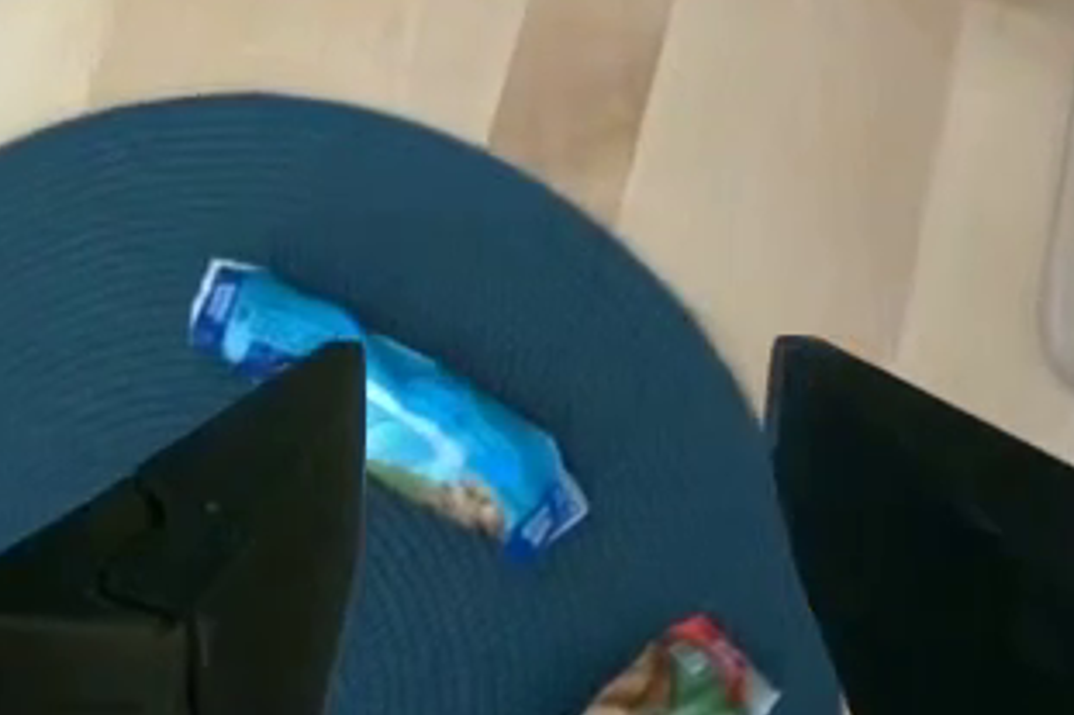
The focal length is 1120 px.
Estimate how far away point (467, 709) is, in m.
0.33
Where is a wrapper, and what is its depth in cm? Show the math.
Pixel: (464, 457)
Endpoints: (198, 290), (570, 523)
Apparent span = √((570 - 198)² + (523 - 290)²) = 439 px
Actual span ≈ 13.0 cm
Depth = focal length · actual span / apparent span = 1120 · 13.0 / 439 = 33.2 cm
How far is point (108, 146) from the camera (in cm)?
38.5
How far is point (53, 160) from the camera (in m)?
0.39
